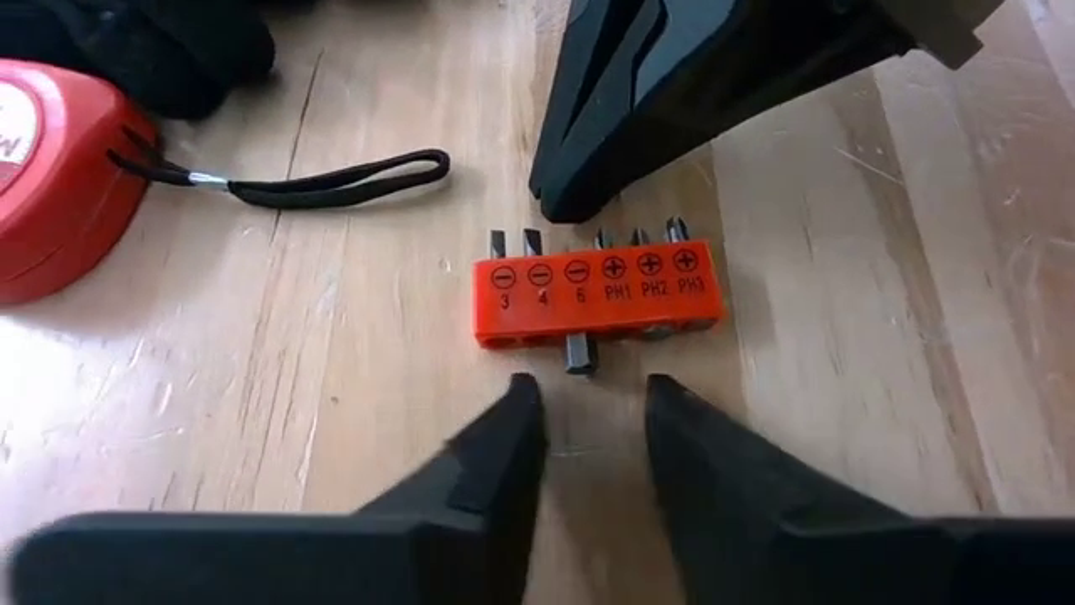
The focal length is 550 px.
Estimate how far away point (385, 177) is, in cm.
13.3
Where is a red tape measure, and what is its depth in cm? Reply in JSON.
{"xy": [49, 177], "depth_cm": 11.6}
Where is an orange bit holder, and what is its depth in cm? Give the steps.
Position in the image: (598, 289)
Edges: (473, 306), (717, 283)
Span in the image = sqrt((717 - 473)**2 + (306 - 283)**2) = 245 px
Actual span ~ 4.8 cm
Depth = focal length * actual span / span in the image = 550 * 4.8 / 245 = 10.8 cm
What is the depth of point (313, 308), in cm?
12.2
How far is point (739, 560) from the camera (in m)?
0.065
